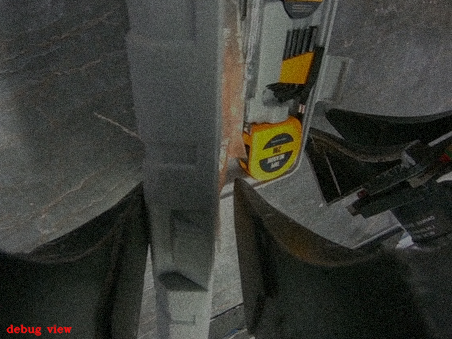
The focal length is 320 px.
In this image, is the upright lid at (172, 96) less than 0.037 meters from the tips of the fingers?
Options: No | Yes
No
